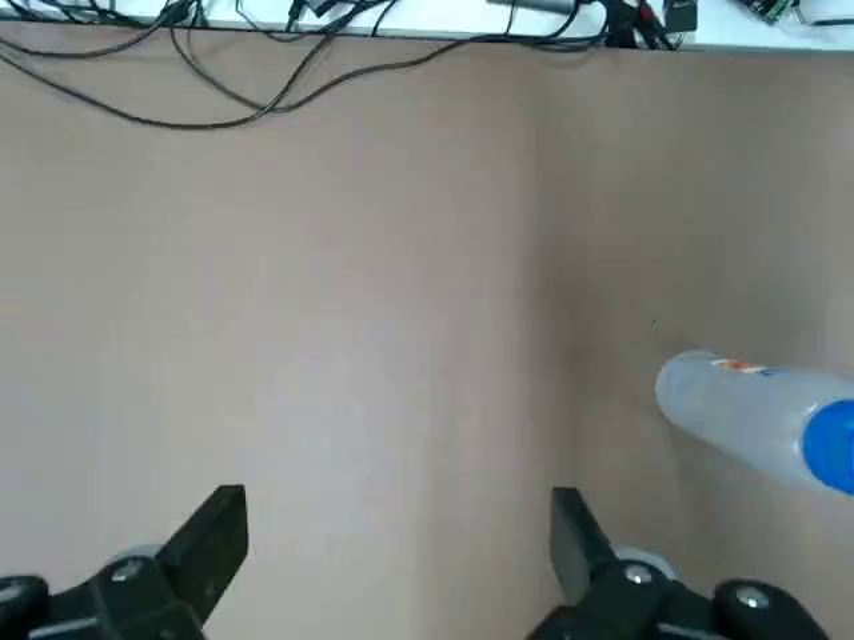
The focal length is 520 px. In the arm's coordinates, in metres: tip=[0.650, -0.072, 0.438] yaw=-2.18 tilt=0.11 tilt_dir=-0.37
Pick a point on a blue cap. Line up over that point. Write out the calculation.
Blue cap: at (829, 436)
Going straight down, the gripper lands at: (439, 365)
Offset right in the image: about 0.272 m
Offset up in the image: about -0.030 m
Image right, in the arm's axes = (cos(yaw), sin(yaw)) = (cos(-2.18), sin(-2.18)) = (-0.572, -0.820)
Image up, in the arm's axes = (-sin(yaw), cos(yaw)) = (0.820, -0.572)
Move = offset right * image right + offset up * image up = 0.272 * (-0.572, -0.820) + (-0.030) * (0.820, -0.572) = (-0.180, -0.206) m
Target = tip + move = (0.650, -0.072) + (-0.180, -0.206) = (0.470, -0.278) m
Distance to move = sqrt((-0.180)^2 + (-0.206)^2) = 0.274 m
Lined up to begin with (within 0.02 m)? 0.274 >= 0.02, so no
